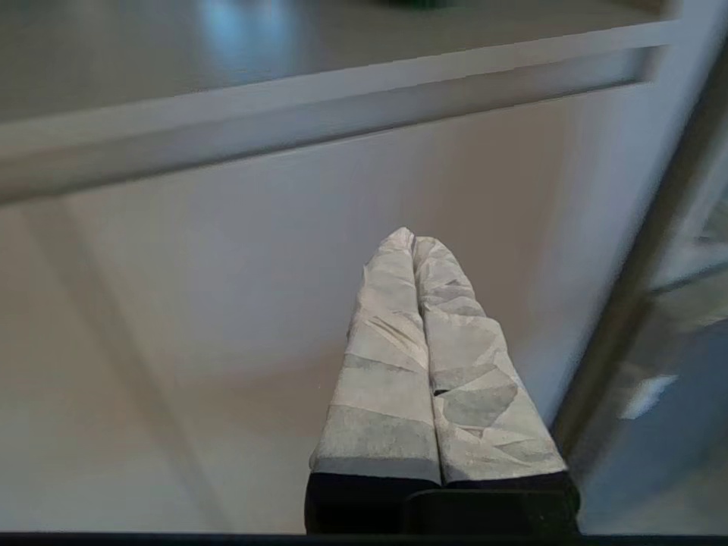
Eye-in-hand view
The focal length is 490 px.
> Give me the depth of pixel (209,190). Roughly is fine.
34 cm
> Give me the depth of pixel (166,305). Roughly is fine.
39 cm
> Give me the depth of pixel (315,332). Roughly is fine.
47 cm
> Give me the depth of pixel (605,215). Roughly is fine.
53 cm
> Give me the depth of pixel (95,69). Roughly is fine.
32 cm
